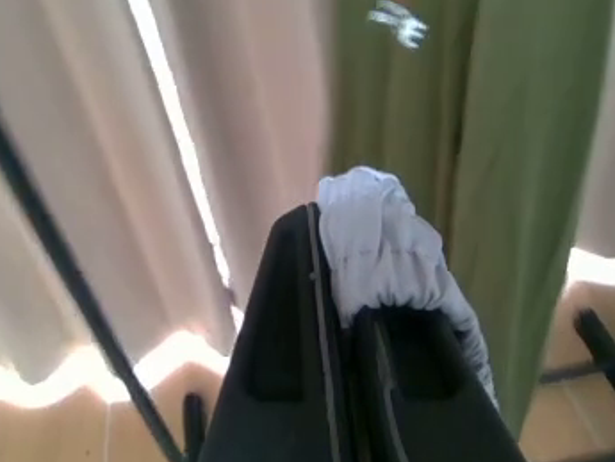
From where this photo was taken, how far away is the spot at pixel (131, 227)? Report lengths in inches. ~33.6 in
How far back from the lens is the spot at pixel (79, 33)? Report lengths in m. ~0.642 m
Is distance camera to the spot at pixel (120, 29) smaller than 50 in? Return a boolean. true
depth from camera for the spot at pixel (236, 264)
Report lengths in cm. ~90.1 cm
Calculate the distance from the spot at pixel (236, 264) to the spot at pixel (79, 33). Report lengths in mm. ~404 mm
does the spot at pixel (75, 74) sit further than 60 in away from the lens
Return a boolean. false
